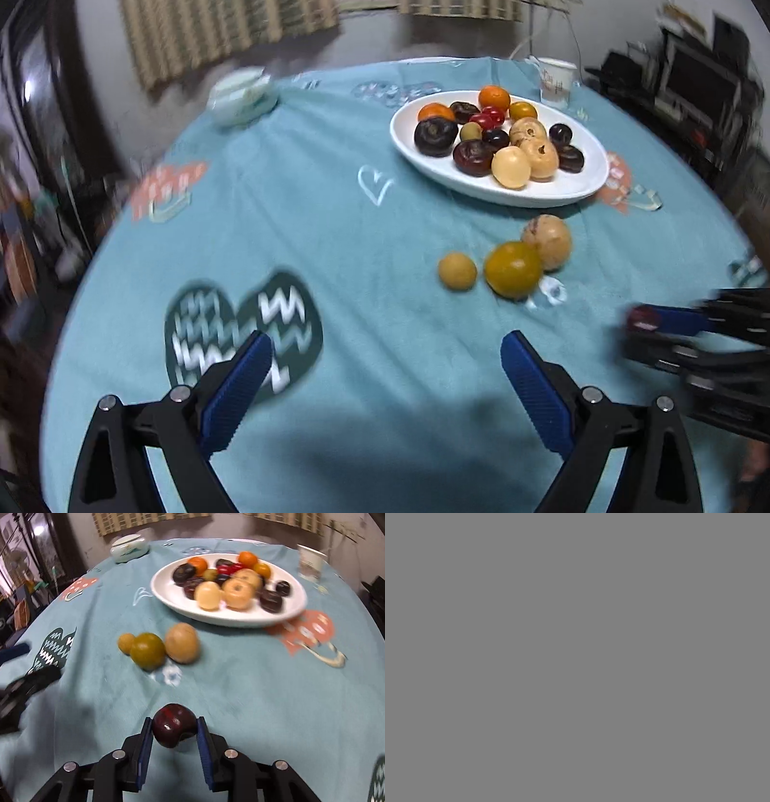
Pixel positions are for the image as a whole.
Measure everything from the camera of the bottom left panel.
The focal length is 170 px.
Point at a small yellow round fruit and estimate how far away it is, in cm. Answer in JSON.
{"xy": [126, 643], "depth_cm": 19.8}
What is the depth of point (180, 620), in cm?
22.2
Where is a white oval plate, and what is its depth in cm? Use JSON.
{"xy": [167, 592], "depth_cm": 25.3}
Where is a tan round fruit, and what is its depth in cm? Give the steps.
Position in the image: (182, 642)
Edge pixels: (176, 624), (188, 664)
Apparent span = sqrt((188 - 176)**2 + (664 - 624)**2) = 42 px
Real span ~ 4.3 cm
Distance = focal length * real span / apparent span = 170 * 4.3 / 42 = 17.4 cm
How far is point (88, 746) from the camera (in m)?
0.148
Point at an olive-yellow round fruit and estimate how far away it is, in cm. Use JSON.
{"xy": [148, 650], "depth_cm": 16.9}
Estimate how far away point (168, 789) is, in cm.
11.8
